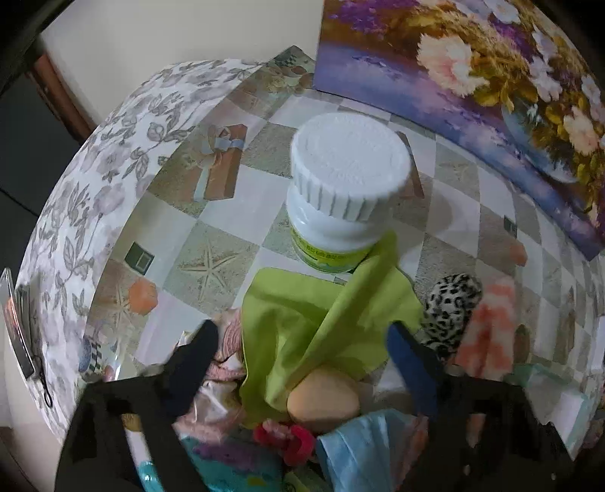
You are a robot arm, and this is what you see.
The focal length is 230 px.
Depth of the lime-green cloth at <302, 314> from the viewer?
6.2 inches
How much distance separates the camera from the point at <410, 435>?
4.4 inches
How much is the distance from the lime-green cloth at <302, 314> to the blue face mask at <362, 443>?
3.8 inches
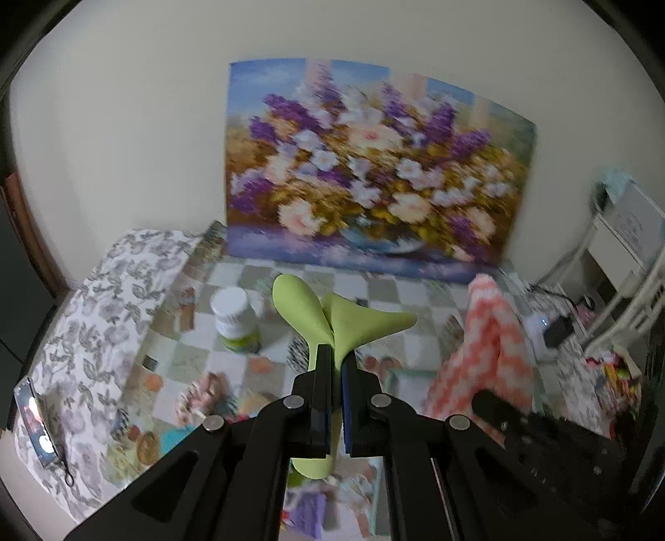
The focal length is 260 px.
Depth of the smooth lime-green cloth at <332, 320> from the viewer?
5.3 inches
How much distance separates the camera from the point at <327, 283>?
19.1 inches
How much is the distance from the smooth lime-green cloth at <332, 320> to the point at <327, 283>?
13.9 inches
